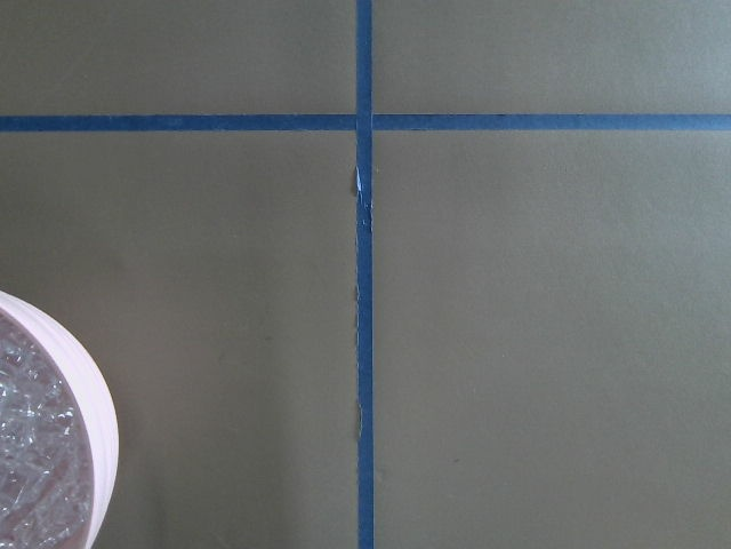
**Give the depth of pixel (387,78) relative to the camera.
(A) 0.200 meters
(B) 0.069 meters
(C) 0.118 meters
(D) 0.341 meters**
D

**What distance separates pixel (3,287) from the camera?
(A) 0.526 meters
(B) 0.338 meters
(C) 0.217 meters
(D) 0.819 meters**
B

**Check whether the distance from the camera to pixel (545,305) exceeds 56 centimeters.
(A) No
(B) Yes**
A

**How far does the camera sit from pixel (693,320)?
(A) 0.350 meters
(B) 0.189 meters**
A

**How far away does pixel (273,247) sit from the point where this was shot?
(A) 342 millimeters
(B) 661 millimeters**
A

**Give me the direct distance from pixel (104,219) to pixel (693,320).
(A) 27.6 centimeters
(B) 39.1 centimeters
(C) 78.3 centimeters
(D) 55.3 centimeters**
B

